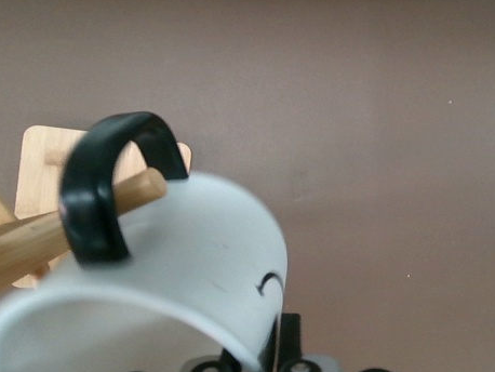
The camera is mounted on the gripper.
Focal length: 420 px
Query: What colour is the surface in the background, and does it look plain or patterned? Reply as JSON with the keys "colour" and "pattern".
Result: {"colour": "brown", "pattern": "plain"}
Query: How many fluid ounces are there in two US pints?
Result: Two US pints make 32 US fluid ounces.
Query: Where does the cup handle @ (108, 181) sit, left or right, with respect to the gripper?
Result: left
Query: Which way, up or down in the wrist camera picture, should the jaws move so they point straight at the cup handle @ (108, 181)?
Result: up
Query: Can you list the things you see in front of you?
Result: I can see a white mug with a black handle, a wooden rack with pegs, and some dark gripper parts at the bottom edge.
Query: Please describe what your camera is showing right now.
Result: A white mug with a black handle is tipped on its side, with a wooden peg passing through the handle. The peg seems to belong to a light wooden stand on the left, and dark parts of my gripper show at the bottom edge by the mug. Everything is seen against a plain brown surface.
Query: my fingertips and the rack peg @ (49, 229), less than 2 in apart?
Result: no
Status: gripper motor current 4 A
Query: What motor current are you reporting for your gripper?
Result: 4 A
